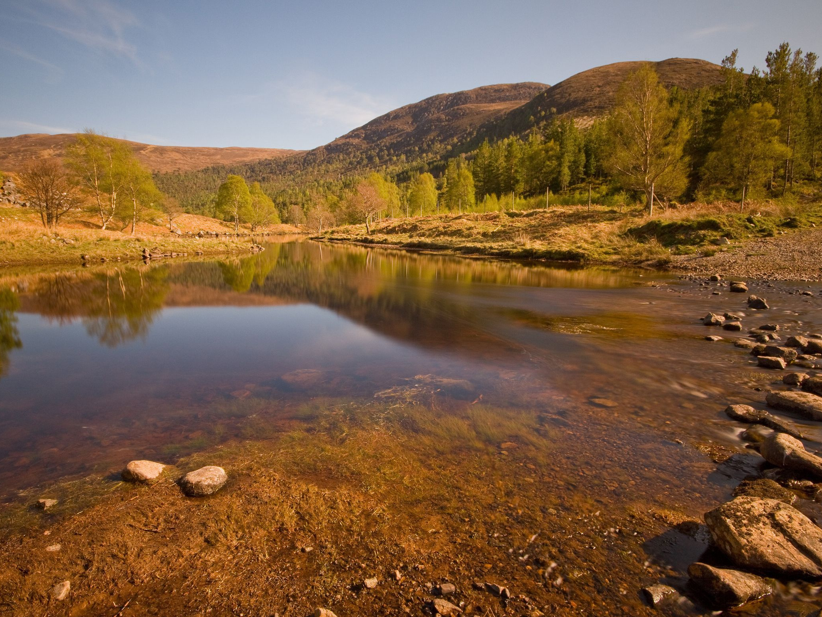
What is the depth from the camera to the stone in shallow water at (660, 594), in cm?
353.9
